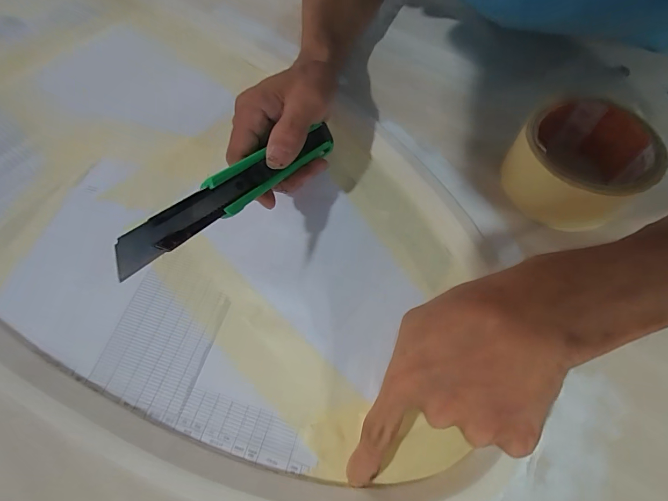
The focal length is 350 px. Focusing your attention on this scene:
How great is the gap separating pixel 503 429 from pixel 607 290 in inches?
3.28

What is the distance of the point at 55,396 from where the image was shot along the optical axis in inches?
9.16

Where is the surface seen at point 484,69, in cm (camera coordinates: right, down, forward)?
(15.2, -18.3, 35.1)

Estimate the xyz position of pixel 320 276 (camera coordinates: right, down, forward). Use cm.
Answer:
(-1.1, 2.0, 27.1)

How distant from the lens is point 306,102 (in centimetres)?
24.4

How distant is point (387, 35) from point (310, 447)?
1.328 feet

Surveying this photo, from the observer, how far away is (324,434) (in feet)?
0.74

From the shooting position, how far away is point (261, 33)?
40.1cm

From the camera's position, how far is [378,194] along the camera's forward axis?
0.992 ft

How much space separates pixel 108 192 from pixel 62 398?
17.3 centimetres

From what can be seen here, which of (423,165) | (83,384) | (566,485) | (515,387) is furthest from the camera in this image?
(423,165)

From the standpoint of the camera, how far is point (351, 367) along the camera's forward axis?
0.24 m

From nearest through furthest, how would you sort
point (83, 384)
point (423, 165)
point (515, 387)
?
point (515, 387)
point (83, 384)
point (423, 165)

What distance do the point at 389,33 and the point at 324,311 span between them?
31.9 cm

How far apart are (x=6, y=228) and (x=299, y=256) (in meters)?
0.26

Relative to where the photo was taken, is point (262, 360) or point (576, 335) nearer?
point (576, 335)

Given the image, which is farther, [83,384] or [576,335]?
[83,384]

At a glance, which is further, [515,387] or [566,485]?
[566,485]

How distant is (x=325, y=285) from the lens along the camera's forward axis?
0.876 ft

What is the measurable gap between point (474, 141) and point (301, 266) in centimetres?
19.0

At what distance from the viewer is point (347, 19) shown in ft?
1.10

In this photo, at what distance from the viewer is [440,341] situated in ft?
0.59

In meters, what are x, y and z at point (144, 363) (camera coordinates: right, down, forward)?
(-0.135, 0.080, 0.247)
